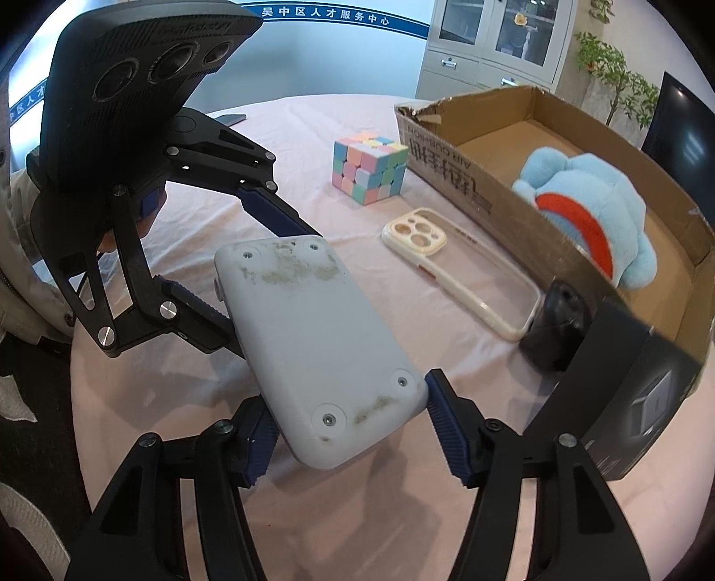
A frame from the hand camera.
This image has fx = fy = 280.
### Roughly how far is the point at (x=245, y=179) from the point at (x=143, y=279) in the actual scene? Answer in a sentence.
Taking depth into account, the point at (x=245, y=179) and the point at (x=143, y=279) are 3.2 inches apart.

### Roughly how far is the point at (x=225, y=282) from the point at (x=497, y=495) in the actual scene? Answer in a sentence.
Taking depth into account, the point at (x=225, y=282) and the point at (x=497, y=495) are 4.6 inches apart.

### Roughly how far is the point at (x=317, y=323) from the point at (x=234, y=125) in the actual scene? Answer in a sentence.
Taking depth into account, the point at (x=317, y=323) and the point at (x=234, y=125) are 20.3 inches apart.

